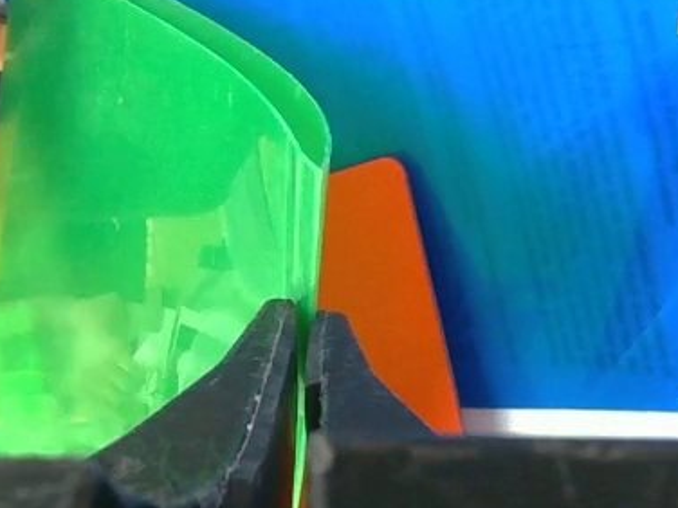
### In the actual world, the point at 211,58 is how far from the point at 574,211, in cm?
Around 10.6cm

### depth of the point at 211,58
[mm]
Around 214mm

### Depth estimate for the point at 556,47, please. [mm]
Around 172mm

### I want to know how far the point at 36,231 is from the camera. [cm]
Around 30.7cm

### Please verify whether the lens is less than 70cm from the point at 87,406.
Yes

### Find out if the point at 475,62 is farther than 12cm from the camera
Yes

